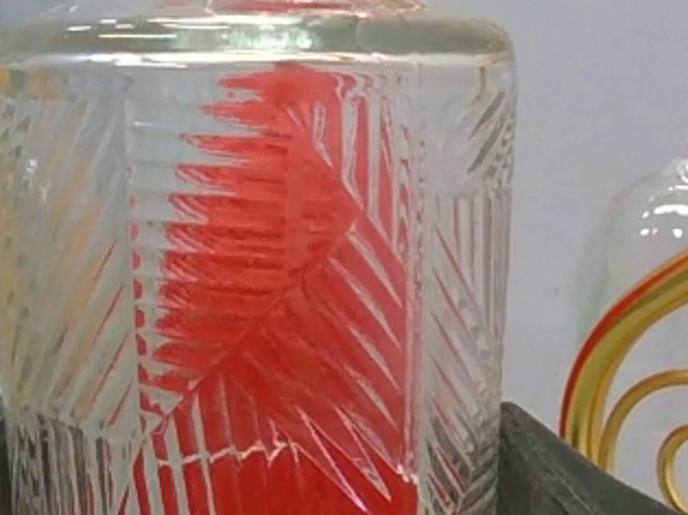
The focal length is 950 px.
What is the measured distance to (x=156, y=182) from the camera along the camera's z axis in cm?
9.8

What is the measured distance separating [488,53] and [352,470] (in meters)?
0.05

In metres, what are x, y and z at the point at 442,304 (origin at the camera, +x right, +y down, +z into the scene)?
(0.011, 0.005, 0.108)

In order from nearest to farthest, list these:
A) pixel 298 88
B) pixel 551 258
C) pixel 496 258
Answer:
pixel 298 88, pixel 496 258, pixel 551 258

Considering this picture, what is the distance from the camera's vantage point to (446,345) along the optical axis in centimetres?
10.9

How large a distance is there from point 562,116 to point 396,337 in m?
0.44

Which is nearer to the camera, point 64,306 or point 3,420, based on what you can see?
point 64,306

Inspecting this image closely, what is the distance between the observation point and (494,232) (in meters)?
0.12

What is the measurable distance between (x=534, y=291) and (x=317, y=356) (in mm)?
478

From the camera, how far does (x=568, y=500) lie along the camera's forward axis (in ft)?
0.34

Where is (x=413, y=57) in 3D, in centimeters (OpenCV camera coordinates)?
(0.7, -2.1, 10.0)

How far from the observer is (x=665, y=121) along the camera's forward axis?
1.613ft

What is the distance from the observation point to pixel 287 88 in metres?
0.10

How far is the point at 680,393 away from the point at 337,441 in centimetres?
45.7

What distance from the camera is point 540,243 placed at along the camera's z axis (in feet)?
1.82

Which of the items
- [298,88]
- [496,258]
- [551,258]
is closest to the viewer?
[298,88]

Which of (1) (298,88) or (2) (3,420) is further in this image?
(2) (3,420)

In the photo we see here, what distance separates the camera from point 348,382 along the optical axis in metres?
0.10

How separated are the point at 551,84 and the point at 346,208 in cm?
45.0

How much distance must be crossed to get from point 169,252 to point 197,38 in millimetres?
22

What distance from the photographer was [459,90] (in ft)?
0.34

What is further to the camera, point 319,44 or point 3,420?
point 3,420

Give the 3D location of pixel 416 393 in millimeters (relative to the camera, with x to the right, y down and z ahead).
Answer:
(8, 16, 107)
